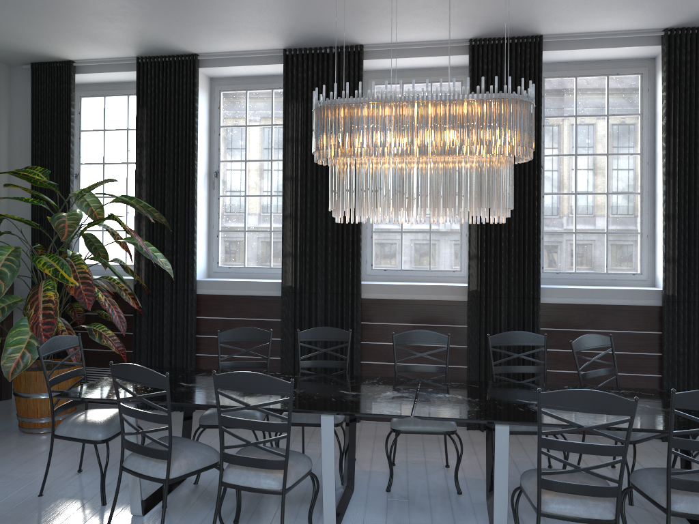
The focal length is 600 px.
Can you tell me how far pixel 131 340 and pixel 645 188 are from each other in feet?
16.0

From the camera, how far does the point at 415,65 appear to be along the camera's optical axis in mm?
5542

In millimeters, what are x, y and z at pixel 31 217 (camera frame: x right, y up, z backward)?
(-3105, 193, -5911)

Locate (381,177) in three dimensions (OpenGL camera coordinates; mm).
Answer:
(177, 334, -3364)

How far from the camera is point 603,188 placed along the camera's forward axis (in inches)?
210

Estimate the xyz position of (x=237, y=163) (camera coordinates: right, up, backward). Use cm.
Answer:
(-110, 73, -597)

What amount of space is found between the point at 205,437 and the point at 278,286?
142 centimetres

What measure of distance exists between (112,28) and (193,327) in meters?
2.66

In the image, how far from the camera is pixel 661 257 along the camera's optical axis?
5.04 meters

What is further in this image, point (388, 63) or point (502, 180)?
point (388, 63)

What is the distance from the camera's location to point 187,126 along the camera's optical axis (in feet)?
18.3

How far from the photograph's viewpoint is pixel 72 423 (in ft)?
12.1

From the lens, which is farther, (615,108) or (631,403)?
(615,108)

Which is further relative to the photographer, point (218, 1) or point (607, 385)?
point (607, 385)

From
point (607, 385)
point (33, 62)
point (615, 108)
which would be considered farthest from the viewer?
point (33, 62)

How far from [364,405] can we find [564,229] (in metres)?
3.00

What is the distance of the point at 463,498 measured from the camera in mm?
3721

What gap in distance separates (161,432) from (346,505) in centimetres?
207

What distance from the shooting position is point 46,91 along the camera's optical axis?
19.3ft

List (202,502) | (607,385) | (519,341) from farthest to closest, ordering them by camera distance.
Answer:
1. (607,385)
2. (519,341)
3. (202,502)

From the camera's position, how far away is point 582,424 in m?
2.93

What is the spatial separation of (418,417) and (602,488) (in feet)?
2.87

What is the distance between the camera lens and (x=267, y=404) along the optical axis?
2837mm
